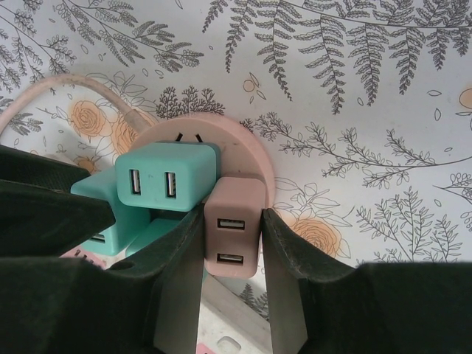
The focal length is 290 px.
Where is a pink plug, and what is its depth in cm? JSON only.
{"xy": [232, 225], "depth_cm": 13.2}
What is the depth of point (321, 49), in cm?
16.8
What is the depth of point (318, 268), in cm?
7.4
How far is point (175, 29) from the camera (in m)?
0.18
